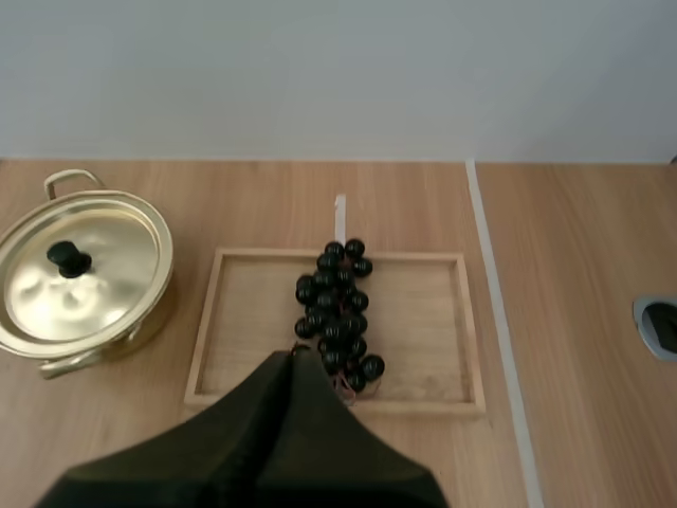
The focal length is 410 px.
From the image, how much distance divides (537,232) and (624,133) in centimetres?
16.1

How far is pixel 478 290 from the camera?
43.4cm

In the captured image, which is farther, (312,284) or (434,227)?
(434,227)

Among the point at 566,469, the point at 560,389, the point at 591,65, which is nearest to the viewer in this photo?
the point at 566,469

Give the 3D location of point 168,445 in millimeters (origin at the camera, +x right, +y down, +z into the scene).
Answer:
(-26, 28, 61)

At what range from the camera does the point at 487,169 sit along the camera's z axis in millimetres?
520

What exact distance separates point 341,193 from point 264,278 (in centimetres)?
14.6

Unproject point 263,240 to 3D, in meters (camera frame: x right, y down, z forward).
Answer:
(-0.089, -0.019, 0.470)

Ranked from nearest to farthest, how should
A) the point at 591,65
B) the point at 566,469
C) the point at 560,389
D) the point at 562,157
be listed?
the point at 566,469 → the point at 560,389 → the point at 591,65 → the point at 562,157

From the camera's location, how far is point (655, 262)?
1.472 feet

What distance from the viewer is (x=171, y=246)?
1.250 ft

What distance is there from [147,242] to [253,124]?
18.9cm

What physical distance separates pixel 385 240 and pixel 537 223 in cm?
18.0

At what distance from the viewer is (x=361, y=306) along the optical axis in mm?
387

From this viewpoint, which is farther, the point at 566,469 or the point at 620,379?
the point at 620,379

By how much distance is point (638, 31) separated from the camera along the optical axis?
14.80 inches

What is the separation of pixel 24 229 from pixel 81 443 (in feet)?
0.682

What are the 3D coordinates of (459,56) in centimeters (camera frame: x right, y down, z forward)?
(11.6, -19.7, 40.1)

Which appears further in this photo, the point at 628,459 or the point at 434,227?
the point at 434,227

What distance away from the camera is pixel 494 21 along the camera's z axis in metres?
0.370

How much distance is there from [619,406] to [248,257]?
385mm

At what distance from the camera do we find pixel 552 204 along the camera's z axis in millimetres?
490

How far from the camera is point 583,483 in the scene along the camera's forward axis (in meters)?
0.343
